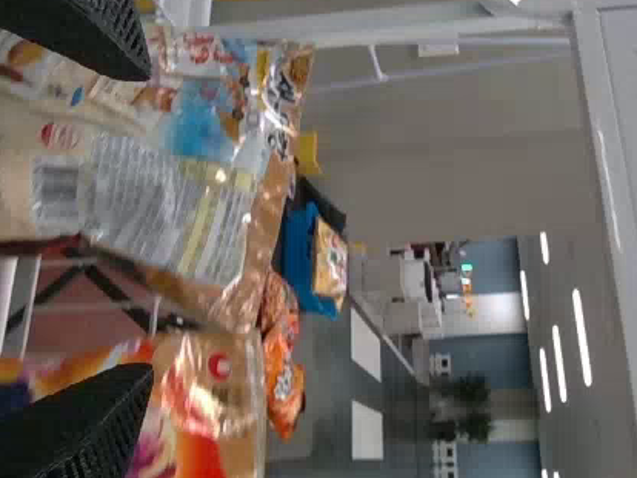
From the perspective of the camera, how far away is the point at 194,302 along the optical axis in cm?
31.4

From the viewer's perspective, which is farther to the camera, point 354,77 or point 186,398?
point 354,77

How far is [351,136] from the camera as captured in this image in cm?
172.6

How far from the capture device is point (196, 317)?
0.318m

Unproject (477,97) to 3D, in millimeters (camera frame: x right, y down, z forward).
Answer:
(436, -390, 1617)

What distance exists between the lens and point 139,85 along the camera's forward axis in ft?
0.998

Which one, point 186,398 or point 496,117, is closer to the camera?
point 186,398

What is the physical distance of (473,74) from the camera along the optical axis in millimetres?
1624

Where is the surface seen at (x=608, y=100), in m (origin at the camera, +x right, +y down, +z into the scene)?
(0.157, -0.075, 0.311)

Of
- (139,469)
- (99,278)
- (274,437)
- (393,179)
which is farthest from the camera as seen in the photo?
(393,179)

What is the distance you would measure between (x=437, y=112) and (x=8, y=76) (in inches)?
57.76

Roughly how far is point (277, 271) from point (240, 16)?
0.927 metres

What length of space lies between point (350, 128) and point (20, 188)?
1488mm

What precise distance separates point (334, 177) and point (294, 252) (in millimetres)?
458

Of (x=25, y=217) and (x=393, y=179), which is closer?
(x=25, y=217)

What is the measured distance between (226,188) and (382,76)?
4.507ft

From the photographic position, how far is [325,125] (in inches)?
68.63

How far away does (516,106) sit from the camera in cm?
158.7

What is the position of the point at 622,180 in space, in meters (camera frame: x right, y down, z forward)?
(0.157, -0.030, 0.297)

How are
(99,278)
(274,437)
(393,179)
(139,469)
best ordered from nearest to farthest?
(139,469), (99,278), (274,437), (393,179)

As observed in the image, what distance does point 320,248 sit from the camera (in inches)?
59.19

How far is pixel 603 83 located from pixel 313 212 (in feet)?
4.015

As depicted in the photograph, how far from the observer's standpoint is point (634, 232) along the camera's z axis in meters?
0.289
